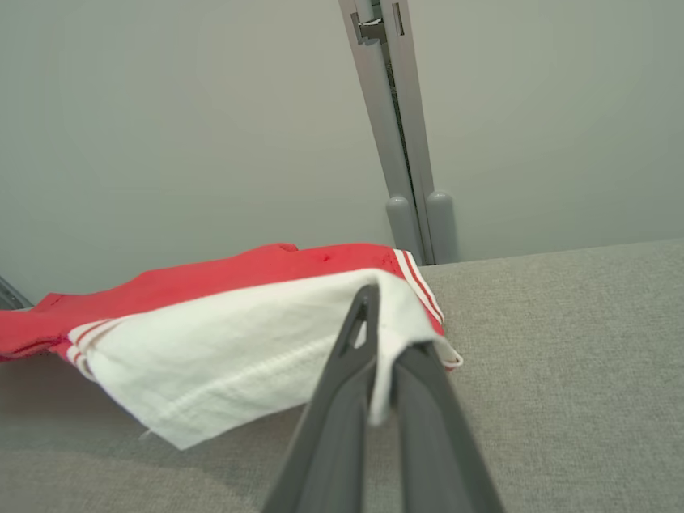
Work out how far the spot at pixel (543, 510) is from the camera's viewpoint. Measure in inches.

6.8 in.

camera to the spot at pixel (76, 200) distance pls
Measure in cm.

74.0 cm.

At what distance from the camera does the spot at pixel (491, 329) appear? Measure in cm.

26.2 cm.

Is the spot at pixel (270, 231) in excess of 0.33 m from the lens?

Yes.

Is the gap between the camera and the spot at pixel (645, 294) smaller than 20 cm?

No.

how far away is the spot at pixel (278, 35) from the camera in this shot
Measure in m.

0.513 m.

